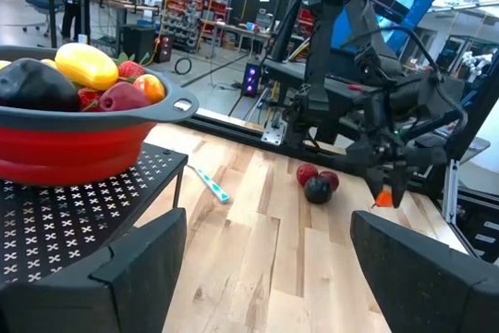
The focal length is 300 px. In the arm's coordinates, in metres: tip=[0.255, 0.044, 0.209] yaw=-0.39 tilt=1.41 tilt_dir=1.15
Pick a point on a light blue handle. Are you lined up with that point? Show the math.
Light blue handle: at (218, 192)
Where the gripper would land, going straight down: below the picture
Error right in the picture ≈ -0.008 m
Error up in the picture ≈ 0.281 m
Picture right, in the arm's axes = (cos(yaw), sin(yaw)) = (cos(-0.39), sin(-0.39)) = (0.925, -0.380)
Picture up, in the arm's axes = (-sin(yaw), cos(yaw)) = (0.380, 0.925)
Move = error right × picture right + error up × picture up = -0.008 × (0.925, -0.380) + 0.281 × (0.380, 0.925) = (0.099, 0.263) m
Goal = tip + move = (0.255, 0.044) + (0.099, 0.263) = (0.354, 0.307) m
Distance to move = √(0.099² + 0.263²) = 0.281 m
Lined up (within 0.02 m)? 0.281 ≥ 0.02, so no
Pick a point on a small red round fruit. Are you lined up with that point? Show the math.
Small red round fruit: at (307, 171)
Where the gripper would land, going straight down: below the picture
Error right in the picture ≈ 0.141 m
Error up in the picture ≈ 0.373 m
Picture right, in the arm's axes = (cos(yaw), sin(yaw)) = (cos(-0.39), sin(-0.39)) = (0.925, -0.380)
Picture up, in the arm's axes = (-sin(yaw), cos(yaw)) = (0.380, 0.925)
Move = error right × picture right + error up × picture up = 0.141 × (0.925, -0.380) + 0.373 × (0.380, 0.925) = (0.272, 0.291) m
Goal = tip + move = (0.255, 0.044) + (0.272, 0.291) = (0.527, 0.335) m
Distance to move = √(0.272² + 0.291²) = 0.398 m
Lined up (within 0.02 m)? 0.398 ≥ 0.02, so no
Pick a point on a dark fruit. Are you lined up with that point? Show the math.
Dark fruit: at (317, 189)
Where the gripper would land, going straight down: below the picture
Error right in the picture ≈ 0.152 m
Error up in the picture ≈ 0.328 m
Picture right, in the arm's axes = (cos(yaw), sin(yaw)) = (cos(-0.39), sin(-0.39)) = (0.925, -0.380)
Picture up, in the arm's axes = (-sin(yaw), cos(yaw)) = (0.380, 0.925)
Move = error right × picture right + error up × picture up = 0.152 × (0.925, -0.380) + 0.328 × (0.380, 0.925) = (0.265, 0.246) m
Goal = tip + move = (0.255, 0.044) + (0.265, 0.246) = (0.520, 0.290) m
Distance to move = √(0.265² + 0.246²) = 0.362 m
Lined up (within 0.02 m)? 0.362 ≥ 0.02, so no
